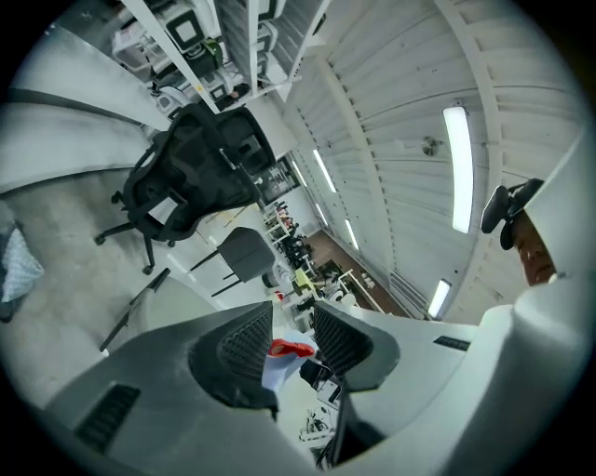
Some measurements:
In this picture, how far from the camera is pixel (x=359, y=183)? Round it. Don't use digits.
Three hundred sixteen centimetres.

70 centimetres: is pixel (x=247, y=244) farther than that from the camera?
Yes.

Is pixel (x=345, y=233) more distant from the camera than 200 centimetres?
Yes.

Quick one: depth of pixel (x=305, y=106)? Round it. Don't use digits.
Two hundred ninety centimetres.

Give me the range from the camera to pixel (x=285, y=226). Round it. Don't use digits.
Five hundred four centimetres.

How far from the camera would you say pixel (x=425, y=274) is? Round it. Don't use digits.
Two hundred forty-six centimetres.

